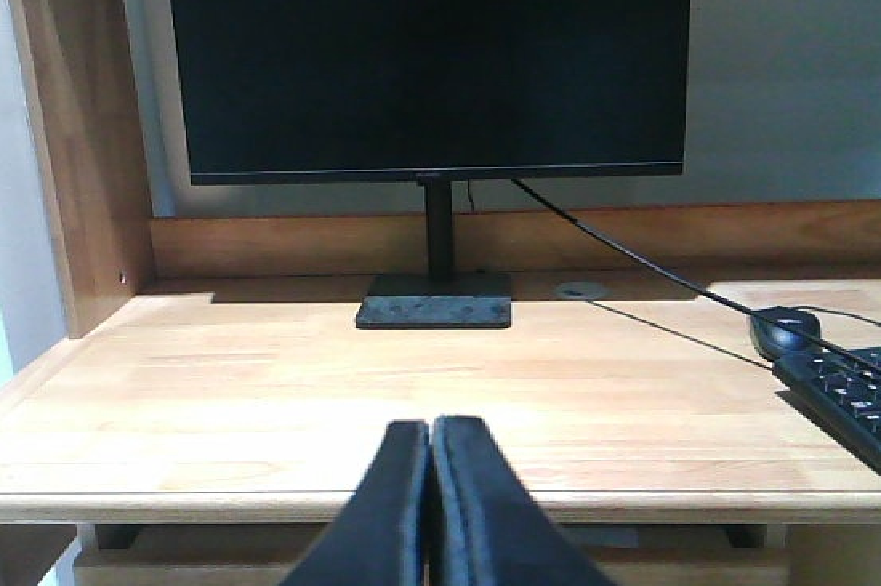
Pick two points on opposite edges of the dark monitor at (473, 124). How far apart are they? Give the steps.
True span ≈ 52.7 cm
Endpoints: (183, 124), (684, 124)
Span in the image = 684 - 183 = 501 px
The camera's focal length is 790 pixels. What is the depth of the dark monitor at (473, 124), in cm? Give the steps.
Distance = focal length × true span / span in the image = 790 × 52.7 / 501 = 83.1 cm
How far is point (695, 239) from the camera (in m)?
1.02
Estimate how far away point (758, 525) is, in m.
0.57
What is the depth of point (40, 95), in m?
0.77
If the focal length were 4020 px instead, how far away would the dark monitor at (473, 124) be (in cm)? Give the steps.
Distance = focal length × true span / span in the image = 4020 × 52.7 / 501 = 422.9 cm
